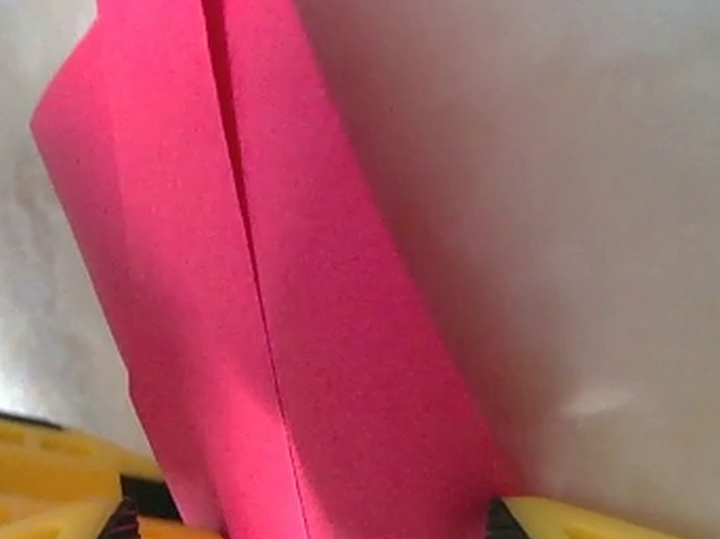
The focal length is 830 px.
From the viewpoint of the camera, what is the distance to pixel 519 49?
0.086 meters

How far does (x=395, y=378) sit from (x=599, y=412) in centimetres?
2.5

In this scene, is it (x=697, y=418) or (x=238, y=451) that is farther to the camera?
(x=238, y=451)

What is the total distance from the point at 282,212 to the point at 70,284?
84 millimetres

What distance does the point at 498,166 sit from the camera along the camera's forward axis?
9.2 cm

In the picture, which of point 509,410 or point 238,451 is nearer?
point 509,410

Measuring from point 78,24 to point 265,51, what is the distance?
2.40 inches

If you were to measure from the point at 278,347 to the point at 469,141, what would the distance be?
0.129 feet

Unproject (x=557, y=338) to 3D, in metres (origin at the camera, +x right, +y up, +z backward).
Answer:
(0.021, -0.007, -0.092)

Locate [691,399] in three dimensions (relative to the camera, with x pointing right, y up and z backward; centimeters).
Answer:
(3.2, -1.3, -8.4)

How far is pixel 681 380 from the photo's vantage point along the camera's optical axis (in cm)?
8.4

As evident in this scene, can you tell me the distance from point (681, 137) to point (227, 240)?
6.5cm

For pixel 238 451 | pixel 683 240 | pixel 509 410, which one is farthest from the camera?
pixel 238 451

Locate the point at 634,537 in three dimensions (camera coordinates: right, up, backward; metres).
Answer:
(0.026, -0.025, -0.081)

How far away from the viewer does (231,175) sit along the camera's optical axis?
0.115 m

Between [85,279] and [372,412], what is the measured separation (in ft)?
0.288

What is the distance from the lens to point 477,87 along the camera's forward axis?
0.299 feet

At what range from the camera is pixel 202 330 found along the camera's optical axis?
12.9 centimetres

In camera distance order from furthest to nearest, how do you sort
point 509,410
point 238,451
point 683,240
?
point 238,451
point 509,410
point 683,240

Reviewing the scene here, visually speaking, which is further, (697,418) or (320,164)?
(320,164)

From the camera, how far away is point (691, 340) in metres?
0.082

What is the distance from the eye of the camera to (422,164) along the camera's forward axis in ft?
0.326

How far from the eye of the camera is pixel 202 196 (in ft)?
0.396
